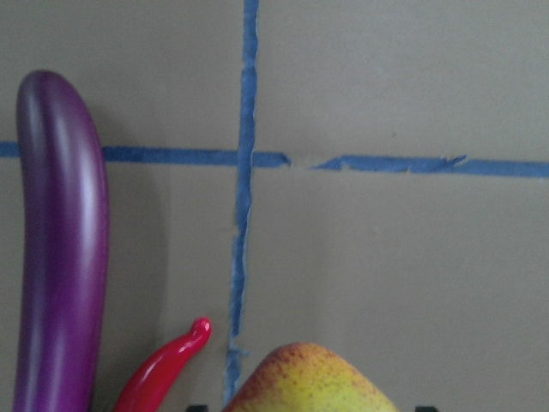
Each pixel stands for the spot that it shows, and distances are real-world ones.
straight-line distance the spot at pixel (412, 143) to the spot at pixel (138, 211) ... 0.177 meters
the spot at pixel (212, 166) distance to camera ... 0.248 meters
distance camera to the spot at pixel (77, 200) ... 0.209 meters
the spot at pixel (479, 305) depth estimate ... 0.240 meters
